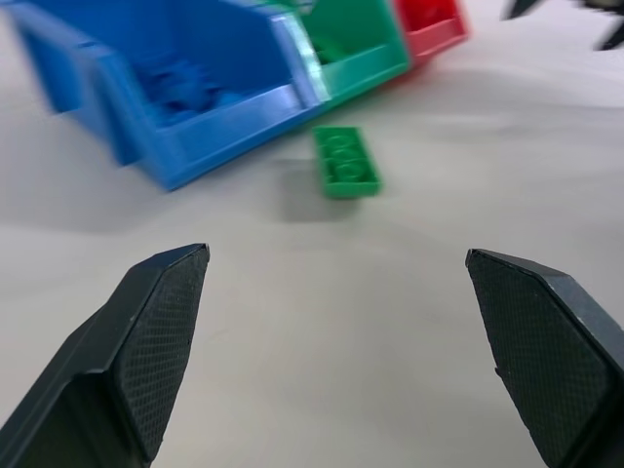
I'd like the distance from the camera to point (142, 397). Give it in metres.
0.063 m
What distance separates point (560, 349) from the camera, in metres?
0.066 m
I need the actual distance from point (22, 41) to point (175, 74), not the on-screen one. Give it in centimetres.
9.5 cm
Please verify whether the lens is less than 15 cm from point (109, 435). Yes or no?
Yes
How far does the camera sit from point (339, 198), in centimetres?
23.3 cm
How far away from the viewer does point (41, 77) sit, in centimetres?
24.0 cm
